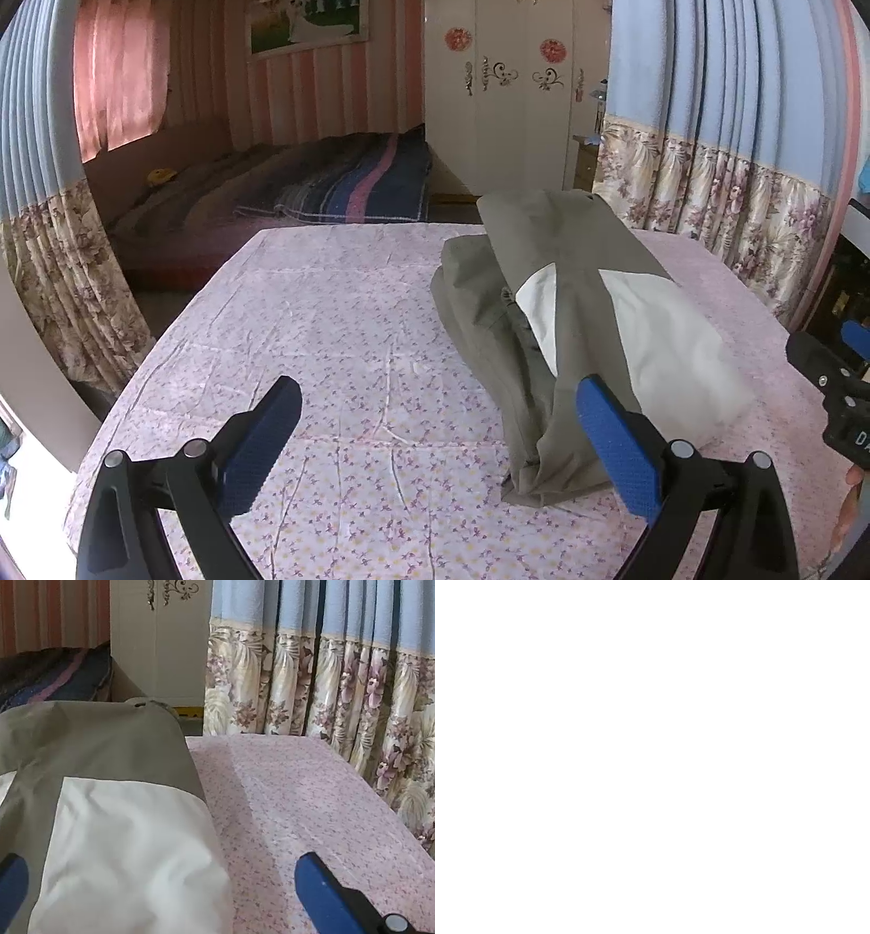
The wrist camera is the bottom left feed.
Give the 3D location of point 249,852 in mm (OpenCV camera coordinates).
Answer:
(40, 112, 371)

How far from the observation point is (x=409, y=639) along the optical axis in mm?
615

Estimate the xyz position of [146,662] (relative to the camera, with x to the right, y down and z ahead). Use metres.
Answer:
(-0.578, -0.792, 2.583)

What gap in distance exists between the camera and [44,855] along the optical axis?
22.2 centimetres

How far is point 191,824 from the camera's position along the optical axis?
0.279 m

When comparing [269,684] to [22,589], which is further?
[22,589]

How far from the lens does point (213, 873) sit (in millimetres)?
243

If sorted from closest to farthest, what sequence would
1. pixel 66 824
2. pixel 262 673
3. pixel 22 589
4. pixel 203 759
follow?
pixel 66 824 < pixel 203 759 < pixel 262 673 < pixel 22 589

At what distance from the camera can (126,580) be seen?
2.256m

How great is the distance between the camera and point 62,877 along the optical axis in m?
0.214

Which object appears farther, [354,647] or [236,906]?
[354,647]

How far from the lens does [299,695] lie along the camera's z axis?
2.304 feet

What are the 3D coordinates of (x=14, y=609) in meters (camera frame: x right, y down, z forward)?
(-1.996, -1.529, 2.562)

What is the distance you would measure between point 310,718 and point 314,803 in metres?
0.317

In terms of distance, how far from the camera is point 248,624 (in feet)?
1.929

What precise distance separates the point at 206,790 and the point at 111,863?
262 millimetres

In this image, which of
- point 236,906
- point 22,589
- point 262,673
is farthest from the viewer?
point 22,589

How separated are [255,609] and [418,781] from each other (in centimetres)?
63.0

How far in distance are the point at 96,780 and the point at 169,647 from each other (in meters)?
2.475

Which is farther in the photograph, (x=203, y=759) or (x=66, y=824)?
(x=203, y=759)

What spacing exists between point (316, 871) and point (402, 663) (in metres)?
0.715

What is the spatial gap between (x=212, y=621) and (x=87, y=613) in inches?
106.44

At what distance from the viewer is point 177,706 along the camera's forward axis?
9.181 ft
